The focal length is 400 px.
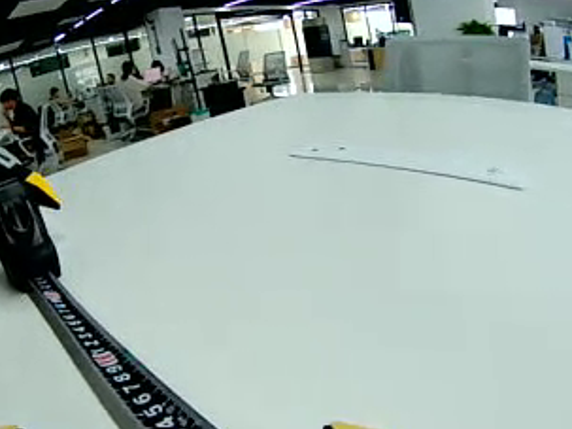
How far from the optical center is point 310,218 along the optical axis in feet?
1.09

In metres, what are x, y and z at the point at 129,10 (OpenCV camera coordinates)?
(-2.051, -2.997, 4.888)

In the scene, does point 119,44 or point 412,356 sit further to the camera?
point 119,44

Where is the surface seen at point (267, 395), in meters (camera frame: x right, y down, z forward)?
(-0.005, 0.079, 0.162)

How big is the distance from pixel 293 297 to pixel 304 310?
0.02 m

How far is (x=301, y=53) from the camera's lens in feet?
18.26

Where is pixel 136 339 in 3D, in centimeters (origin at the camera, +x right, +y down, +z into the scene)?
(-8.2, 7.0, 20.4)

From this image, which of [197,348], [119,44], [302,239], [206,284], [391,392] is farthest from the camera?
[119,44]

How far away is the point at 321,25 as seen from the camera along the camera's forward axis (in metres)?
5.45

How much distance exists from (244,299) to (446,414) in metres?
0.14

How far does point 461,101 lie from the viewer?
82.7 cm

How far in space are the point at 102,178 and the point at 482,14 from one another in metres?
5.07

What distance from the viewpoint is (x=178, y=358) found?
189mm

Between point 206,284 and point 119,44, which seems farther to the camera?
point 119,44

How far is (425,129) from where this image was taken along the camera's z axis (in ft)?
1.92

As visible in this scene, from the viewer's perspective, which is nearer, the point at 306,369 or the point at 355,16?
the point at 306,369

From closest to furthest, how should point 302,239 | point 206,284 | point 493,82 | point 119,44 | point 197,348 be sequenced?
1. point 197,348
2. point 206,284
3. point 302,239
4. point 493,82
5. point 119,44

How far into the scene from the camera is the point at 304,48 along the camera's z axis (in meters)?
5.54

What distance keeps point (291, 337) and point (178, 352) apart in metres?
0.06

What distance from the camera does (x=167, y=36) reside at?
502.5cm

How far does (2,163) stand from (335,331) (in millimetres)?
362

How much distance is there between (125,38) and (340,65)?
3114 millimetres

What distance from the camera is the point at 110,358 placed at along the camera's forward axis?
0.571 feet
